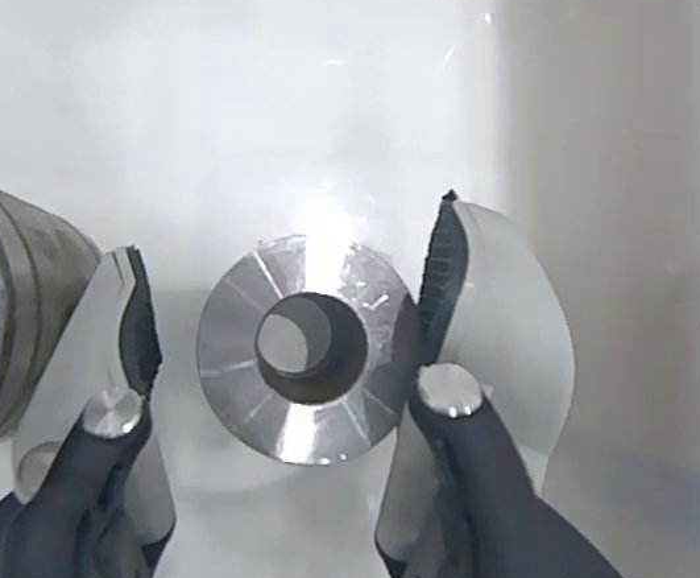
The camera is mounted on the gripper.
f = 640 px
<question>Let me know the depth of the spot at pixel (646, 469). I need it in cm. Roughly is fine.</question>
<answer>roughly 12 centimetres</answer>
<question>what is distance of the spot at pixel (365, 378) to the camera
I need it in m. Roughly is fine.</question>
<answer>roughly 0.11 metres</answer>
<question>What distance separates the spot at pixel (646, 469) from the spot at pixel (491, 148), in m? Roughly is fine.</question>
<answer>roughly 0.08 metres</answer>
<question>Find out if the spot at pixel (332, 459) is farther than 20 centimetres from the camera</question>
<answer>no</answer>
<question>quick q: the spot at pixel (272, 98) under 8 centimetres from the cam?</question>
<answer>no</answer>
